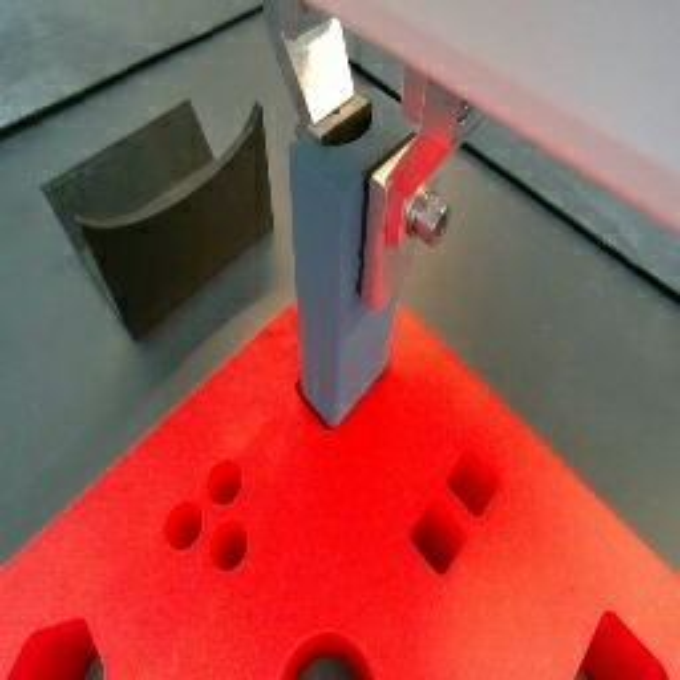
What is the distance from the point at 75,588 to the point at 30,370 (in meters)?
0.149

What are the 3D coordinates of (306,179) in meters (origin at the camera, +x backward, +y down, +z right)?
(-0.121, -0.036, -0.007)

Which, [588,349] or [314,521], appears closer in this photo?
[314,521]

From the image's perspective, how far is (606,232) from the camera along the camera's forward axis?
304mm

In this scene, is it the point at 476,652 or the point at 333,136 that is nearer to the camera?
the point at 333,136

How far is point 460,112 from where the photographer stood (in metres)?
0.092

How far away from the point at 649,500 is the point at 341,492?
17.7 cm

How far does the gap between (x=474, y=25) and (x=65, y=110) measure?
0.442 metres

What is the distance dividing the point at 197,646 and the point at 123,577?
0.036 metres

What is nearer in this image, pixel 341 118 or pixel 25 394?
pixel 341 118

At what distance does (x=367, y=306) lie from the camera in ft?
0.518

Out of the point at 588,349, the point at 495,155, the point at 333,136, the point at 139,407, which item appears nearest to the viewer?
the point at 333,136

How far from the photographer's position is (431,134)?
0.097m

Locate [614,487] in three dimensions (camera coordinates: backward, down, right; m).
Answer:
(-0.228, 0.060, 0.156)

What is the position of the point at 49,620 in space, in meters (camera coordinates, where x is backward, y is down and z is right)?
(-0.150, 0.076, -0.103)

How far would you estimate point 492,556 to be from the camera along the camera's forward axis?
6.39 inches

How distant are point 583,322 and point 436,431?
6.22 inches

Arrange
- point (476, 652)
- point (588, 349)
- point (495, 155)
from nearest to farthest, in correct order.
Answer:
point (476, 652), point (588, 349), point (495, 155)

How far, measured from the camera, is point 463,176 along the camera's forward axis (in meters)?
0.346

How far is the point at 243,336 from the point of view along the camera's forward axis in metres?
0.272

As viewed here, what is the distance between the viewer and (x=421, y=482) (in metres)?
0.176

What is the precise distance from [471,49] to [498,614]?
0.483 ft

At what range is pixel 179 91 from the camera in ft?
1.313
